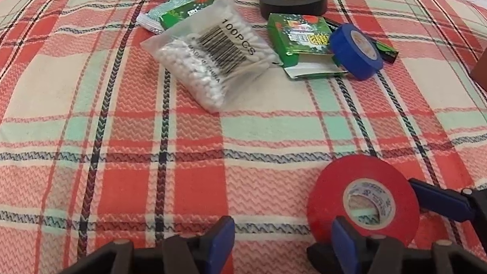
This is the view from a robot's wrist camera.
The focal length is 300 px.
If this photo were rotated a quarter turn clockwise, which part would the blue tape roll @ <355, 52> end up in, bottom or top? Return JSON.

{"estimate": "bottom"}

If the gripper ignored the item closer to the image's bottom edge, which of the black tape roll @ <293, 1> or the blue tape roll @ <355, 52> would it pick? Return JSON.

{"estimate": "the black tape roll"}

